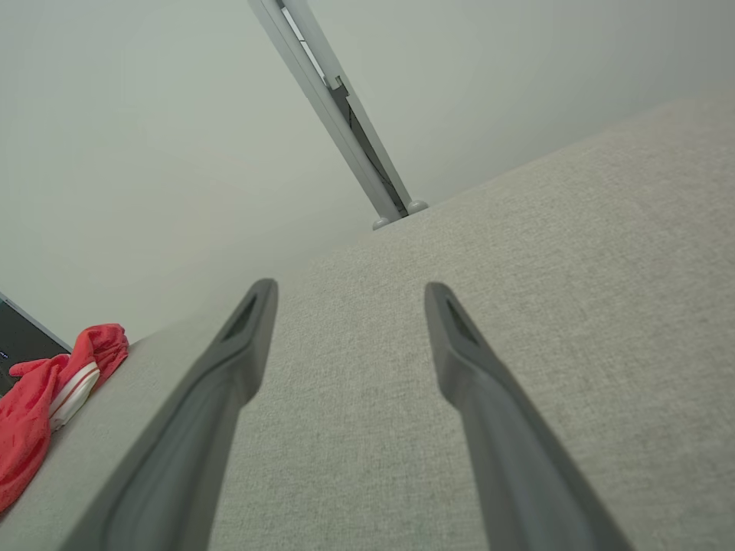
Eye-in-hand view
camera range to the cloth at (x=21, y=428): 15.8 inches.
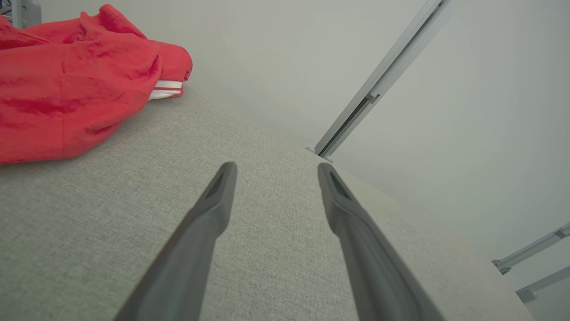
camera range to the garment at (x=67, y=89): 7.2 inches.
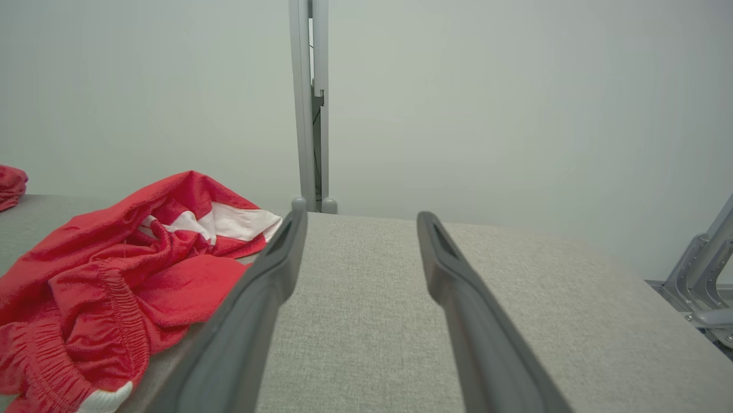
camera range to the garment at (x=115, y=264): 6.9 inches.
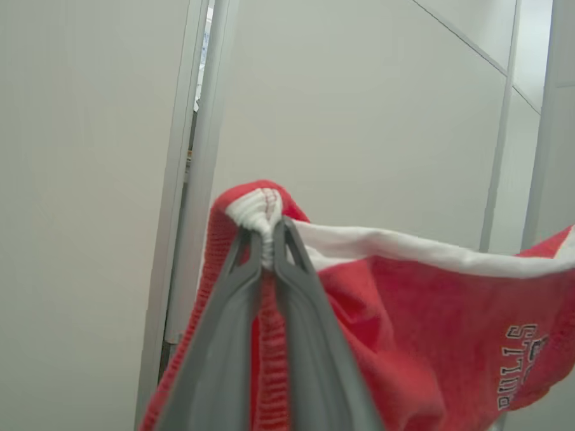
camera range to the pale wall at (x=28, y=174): 13.7 inches.
